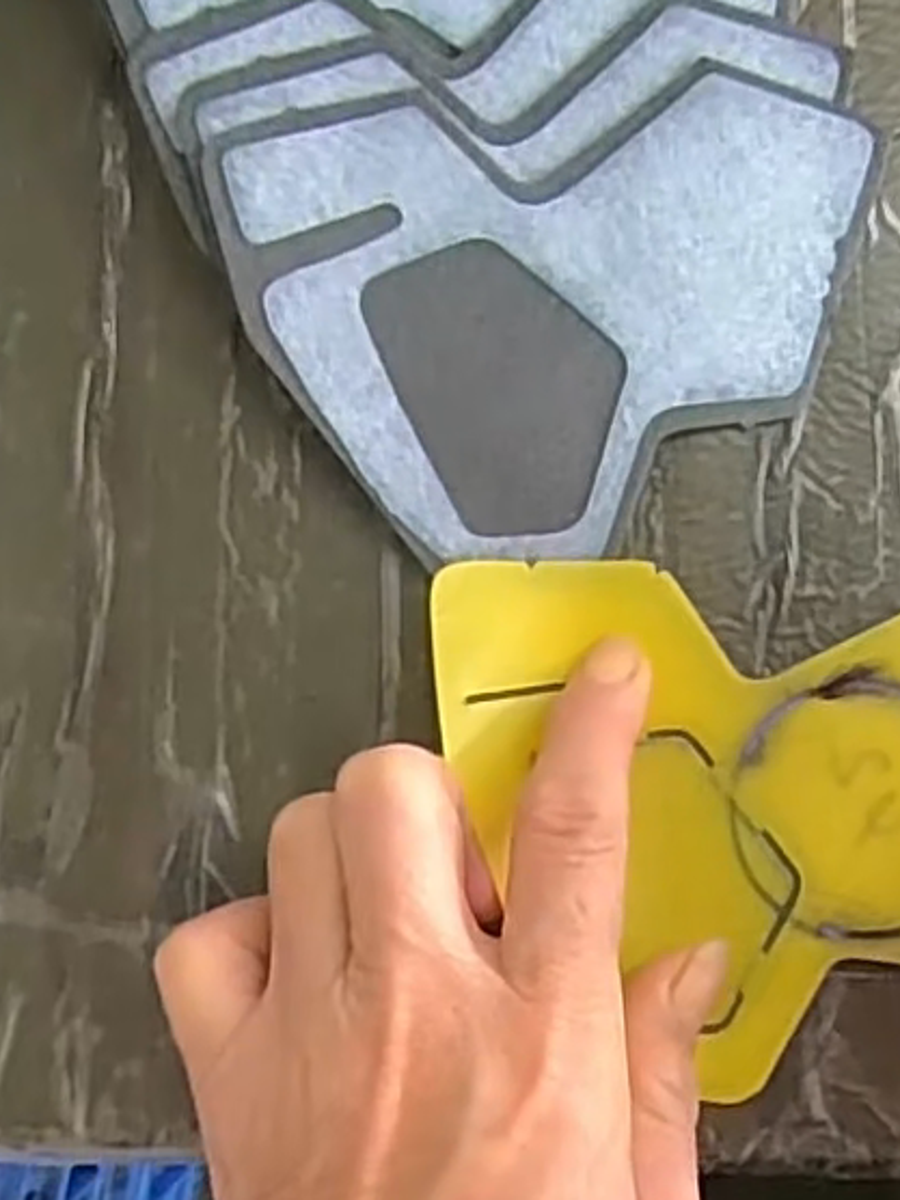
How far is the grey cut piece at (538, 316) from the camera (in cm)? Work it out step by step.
Endpoints: (205, 188), (867, 188)
Physical size: about 12.8 cm
Size in pixels = 867 - 205 = 662 px
Focal length: about 1280 px
Distance from the camera = focal length * physical size / size in pixels = 1280 * 12.8 / 662 = 24.7 cm
